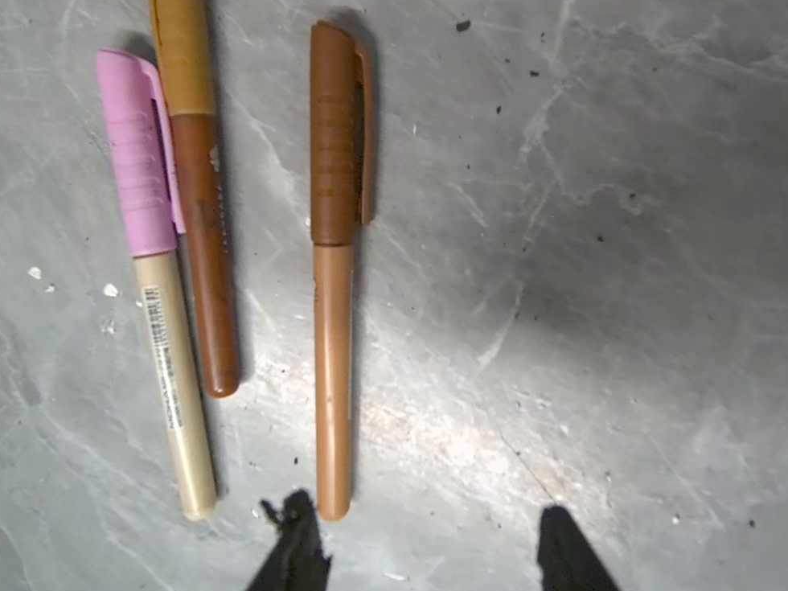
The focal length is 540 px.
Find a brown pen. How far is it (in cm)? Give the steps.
Location: (342, 63)
Edges: (342, 30), (342, 517)
Span in pixels = 517 - 30 = 487 px
Physical span ~ 13.4 cm
Depth = focal length * physical span / span in pixels = 540 * 13.4 / 487 = 14.9 cm
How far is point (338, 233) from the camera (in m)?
0.153
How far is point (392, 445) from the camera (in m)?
0.168
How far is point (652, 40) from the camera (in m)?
0.149
